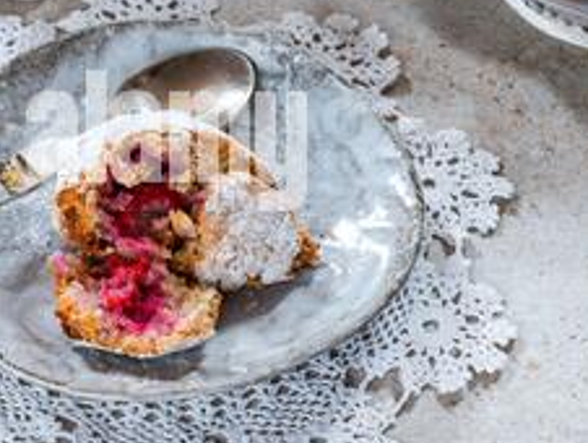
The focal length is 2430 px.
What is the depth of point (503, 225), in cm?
71.6
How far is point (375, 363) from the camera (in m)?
0.676
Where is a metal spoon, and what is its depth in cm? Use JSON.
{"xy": [40, 162], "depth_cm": 68.6}
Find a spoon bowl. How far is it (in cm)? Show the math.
Position in the image: (196, 84)
Edges: (118, 89), (256, 79)
Span in the image = √((256 − 118)² + (89 − 79)²) = 138 px
Actual span ≈ 4.1 cm
Distance from the camera = focal length × actual span / span in the image = 2430 × 4.1 / 138 = 72.2 cm
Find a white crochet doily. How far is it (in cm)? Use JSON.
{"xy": [186, 433], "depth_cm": 66.0}
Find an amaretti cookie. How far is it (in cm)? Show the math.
Position in the image: (167, 235)
Edges: (58, 306), (266, 173)
Span in the image = √((266 − 58)² + (306 − 173)²) = 247 px
Actual span ≈ 6.7 cm
Distance from the camera = focal length × actual span / span in the image = 2430 × 6.7 / 247 = 65.9 cm
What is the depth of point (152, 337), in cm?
64.8
